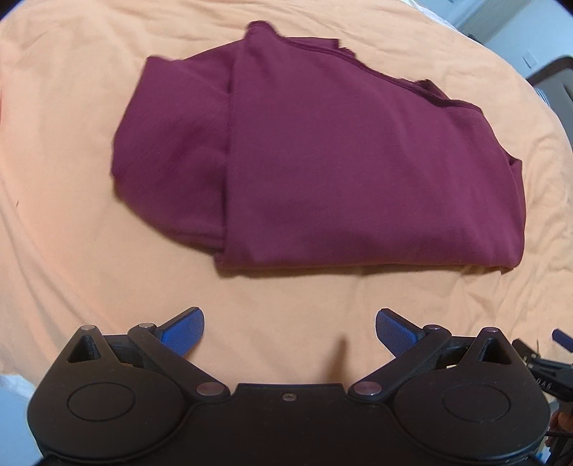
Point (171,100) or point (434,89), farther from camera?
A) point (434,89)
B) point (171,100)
A
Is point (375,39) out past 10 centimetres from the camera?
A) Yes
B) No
A
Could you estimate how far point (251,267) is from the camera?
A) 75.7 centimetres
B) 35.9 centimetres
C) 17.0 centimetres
C
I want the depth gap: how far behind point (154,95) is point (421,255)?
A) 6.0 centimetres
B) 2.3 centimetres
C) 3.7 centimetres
A
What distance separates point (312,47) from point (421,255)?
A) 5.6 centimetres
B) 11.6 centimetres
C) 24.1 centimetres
C
